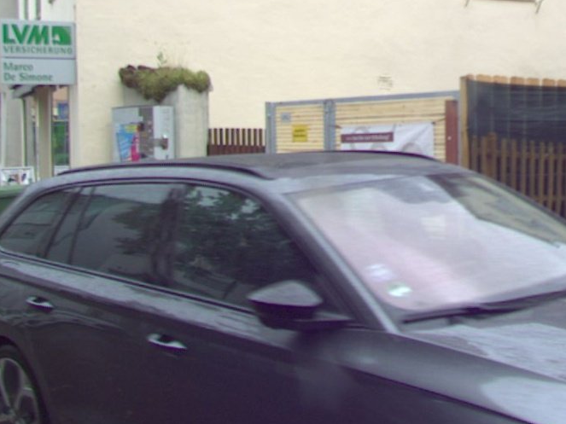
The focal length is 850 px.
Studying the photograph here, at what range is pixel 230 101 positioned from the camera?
42.5 ft

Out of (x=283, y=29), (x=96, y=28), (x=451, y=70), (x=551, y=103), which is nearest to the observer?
(x=551, y=103)

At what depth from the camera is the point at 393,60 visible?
1378 centimetres

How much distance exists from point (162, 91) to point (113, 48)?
3.97 feet

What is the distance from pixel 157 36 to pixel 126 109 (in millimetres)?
1304

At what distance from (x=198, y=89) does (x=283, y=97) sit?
1972 millimetres

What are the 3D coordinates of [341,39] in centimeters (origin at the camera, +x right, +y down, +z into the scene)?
(94, -268, 1345)

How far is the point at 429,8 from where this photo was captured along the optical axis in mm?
13924

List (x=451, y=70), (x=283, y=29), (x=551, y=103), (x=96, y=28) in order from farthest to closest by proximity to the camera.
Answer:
(x=451, y=70)
(x=283, y=29)
(x=96, y=28)
(x=551, y=103)

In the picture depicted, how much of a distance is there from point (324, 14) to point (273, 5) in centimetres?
86

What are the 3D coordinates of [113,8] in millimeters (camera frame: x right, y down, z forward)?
(-2348, -2800, 12299)

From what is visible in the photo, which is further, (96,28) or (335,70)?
(335,70)

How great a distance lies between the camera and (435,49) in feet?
46.0

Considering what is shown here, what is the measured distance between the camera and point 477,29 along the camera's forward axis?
14.3m

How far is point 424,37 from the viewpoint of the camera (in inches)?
548

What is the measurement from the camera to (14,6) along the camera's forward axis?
22661mm

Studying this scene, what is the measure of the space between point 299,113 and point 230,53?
263cm

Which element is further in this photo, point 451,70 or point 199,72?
point 451,70

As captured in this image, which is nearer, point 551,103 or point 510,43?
point 551,103

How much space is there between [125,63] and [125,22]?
571 millimetres

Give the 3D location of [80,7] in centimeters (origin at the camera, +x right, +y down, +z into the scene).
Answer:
(-277, -278, 1216)

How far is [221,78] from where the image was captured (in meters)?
12.9

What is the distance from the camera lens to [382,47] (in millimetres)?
13681
